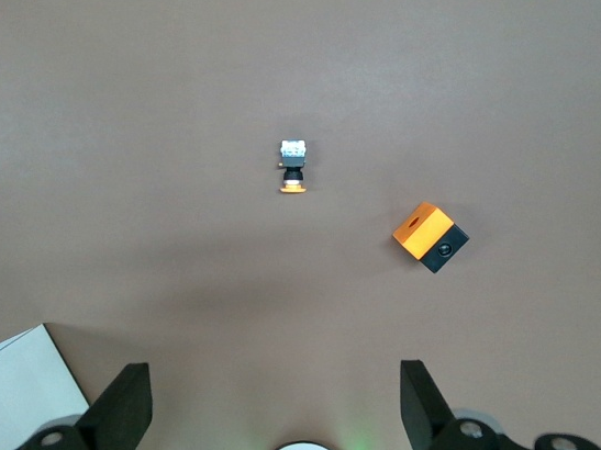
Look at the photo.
real distance the point at x=475, y=171 to the point at x=353, y=179:
18.5 centimetres.
the point at x=85, y=21 distance to camera:
61.5 centimetres.
the point at x=208, y=113 depth (from camera):
63.5 centimetres.
